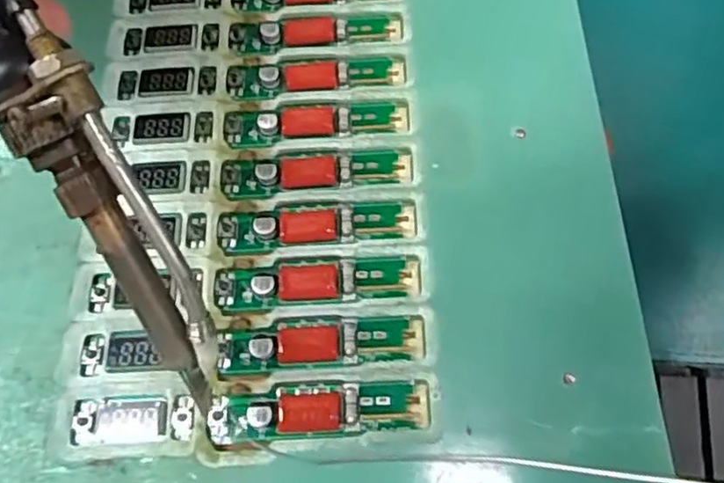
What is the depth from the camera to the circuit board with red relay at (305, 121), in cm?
19.6
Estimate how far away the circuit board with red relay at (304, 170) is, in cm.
18.9
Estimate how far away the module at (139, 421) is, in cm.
16.2
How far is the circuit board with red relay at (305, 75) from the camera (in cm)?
20.2
